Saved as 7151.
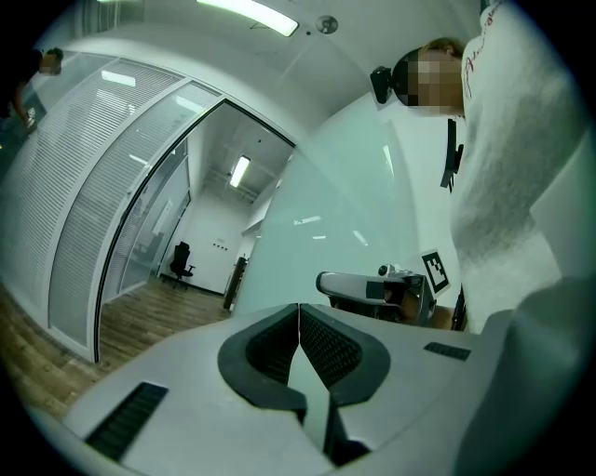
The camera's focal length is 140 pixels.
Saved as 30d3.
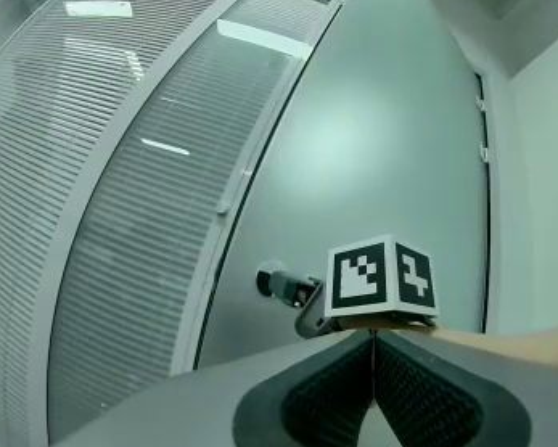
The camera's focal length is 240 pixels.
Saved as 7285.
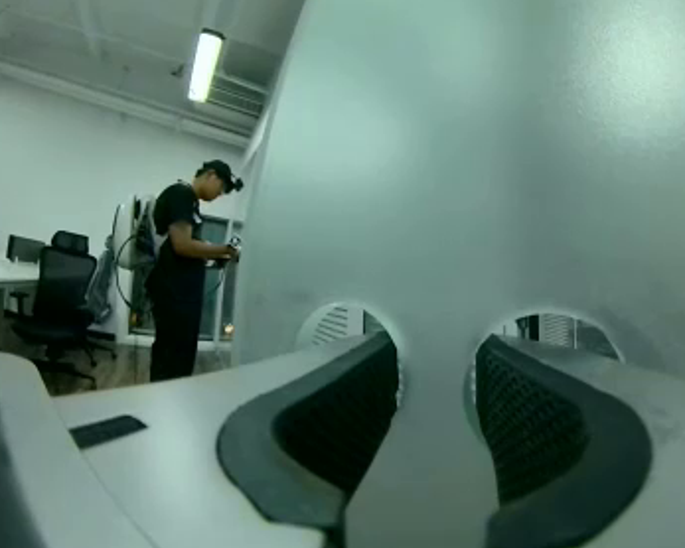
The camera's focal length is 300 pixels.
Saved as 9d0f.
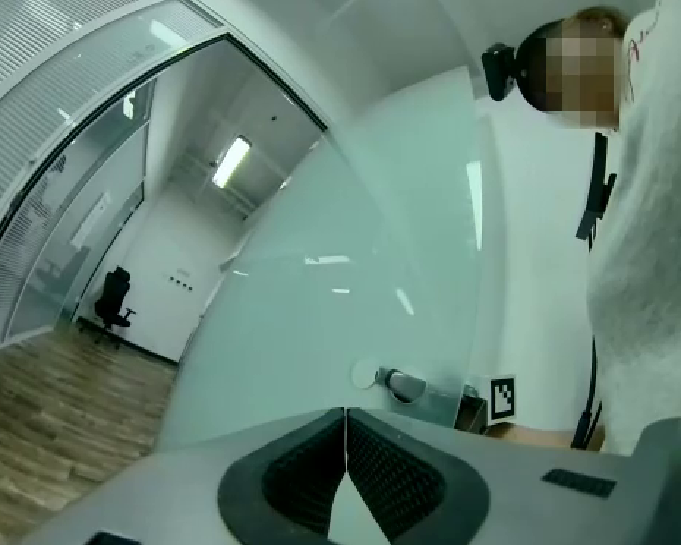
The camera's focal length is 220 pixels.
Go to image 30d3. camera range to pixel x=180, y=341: 0.6 m
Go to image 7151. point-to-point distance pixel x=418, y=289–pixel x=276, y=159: 3.9 m
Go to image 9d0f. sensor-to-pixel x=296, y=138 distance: 3.2 m
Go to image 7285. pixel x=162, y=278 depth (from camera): 1.6 m
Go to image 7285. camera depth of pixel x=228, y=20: 2.6 m
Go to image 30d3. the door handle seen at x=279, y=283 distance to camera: 0.3 m
